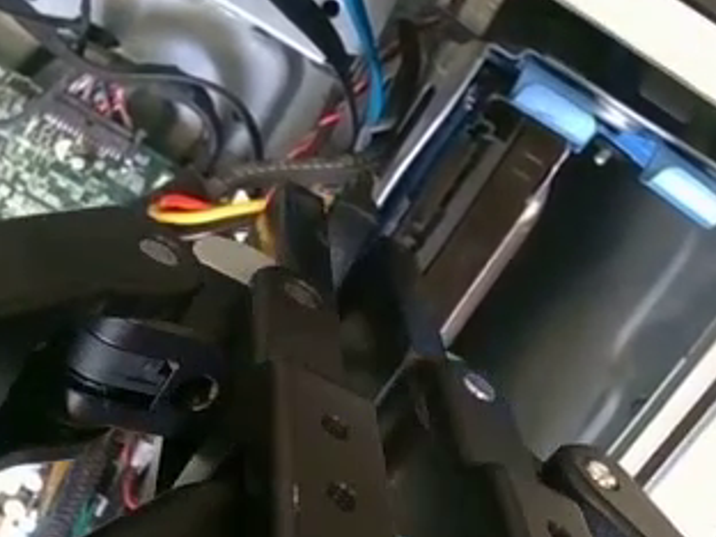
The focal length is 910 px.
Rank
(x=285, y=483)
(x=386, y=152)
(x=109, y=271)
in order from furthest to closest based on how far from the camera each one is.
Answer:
(x=386, y=152) > (x=109, y=271) > (x=285, y=483)

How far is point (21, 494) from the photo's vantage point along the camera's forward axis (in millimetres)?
349

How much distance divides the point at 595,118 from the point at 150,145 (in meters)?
0.185

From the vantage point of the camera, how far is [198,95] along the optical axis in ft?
1.006

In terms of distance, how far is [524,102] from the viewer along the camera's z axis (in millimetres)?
173

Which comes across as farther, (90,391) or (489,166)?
(489,166)

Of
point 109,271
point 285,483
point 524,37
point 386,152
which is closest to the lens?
point 285,483

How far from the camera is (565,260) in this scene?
0.273 metres

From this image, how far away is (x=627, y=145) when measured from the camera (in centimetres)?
19.5

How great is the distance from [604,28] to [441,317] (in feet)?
0.222

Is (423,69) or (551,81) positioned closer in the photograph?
(551,81)

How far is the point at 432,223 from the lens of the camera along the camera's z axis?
188 millimetres

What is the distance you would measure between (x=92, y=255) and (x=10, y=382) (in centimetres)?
1.7

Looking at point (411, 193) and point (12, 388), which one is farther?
point (411, 193)

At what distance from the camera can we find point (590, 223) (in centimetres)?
27.3

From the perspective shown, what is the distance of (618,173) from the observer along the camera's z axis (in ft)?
0.901

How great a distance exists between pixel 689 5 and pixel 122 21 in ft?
0.681

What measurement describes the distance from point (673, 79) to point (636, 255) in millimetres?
72

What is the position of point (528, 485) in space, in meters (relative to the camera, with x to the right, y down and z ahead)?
(0.019, 0.024, 0.101)

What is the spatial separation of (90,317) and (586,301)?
0.174m

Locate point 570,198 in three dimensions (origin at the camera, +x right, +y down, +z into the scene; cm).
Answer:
(6.8, -2.2, 29.6)

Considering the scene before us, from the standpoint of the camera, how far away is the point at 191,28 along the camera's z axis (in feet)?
1.026

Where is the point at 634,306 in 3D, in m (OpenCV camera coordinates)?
(0.066, 0.009, 0.223)
